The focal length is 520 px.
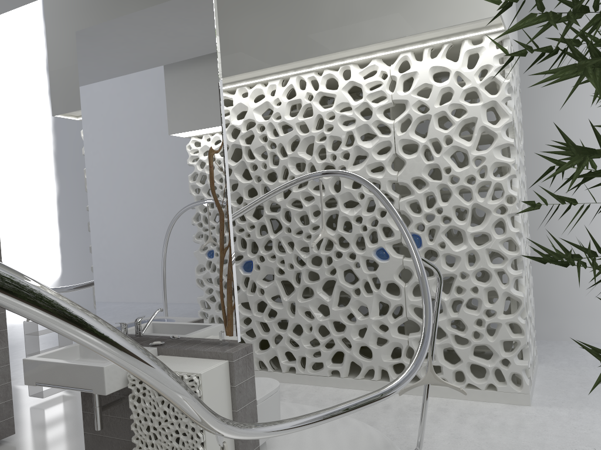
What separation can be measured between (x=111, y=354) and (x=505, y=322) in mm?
3996

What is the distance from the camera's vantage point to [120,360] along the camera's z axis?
1045 mm

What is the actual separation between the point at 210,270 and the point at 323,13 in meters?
2.76

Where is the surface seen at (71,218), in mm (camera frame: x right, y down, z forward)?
(-4417, -119, 10031)

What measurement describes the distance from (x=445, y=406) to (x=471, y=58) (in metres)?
3.24

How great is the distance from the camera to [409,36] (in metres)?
4.41

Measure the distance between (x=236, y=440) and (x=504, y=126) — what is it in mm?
3228

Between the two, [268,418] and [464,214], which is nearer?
[268,418]

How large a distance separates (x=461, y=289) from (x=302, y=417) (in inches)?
130

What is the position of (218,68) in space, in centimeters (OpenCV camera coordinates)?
(-45, -87, 288)

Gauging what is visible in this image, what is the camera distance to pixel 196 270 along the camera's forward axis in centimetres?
301

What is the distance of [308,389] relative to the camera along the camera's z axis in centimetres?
510

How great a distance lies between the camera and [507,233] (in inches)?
171

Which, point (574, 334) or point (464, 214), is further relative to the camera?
point (574, 334)

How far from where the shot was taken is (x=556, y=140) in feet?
20.2

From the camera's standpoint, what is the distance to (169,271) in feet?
10.2

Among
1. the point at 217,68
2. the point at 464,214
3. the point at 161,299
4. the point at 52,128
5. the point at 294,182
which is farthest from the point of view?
the point at 52,128

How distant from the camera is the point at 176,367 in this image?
2706mm

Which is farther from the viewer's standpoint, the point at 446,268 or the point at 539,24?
the point at 539,24

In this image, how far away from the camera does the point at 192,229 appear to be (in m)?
3.01

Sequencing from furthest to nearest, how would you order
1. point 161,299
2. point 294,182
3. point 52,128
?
point 52,128, point 294,182, point 161,299

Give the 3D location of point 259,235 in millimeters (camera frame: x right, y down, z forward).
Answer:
(-430, 114, 5482)

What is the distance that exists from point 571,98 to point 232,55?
13.0ft
